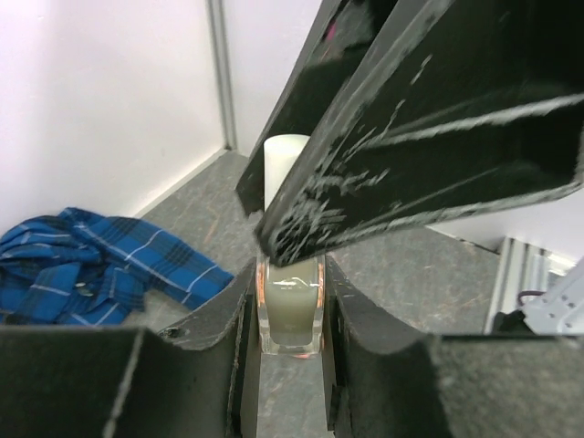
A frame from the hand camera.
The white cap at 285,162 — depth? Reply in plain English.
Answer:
I'd estimate 0.099 m.
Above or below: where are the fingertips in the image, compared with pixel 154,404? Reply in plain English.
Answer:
In the image, the fingertips are above pixel 154,404.
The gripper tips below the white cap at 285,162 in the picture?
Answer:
Yes.
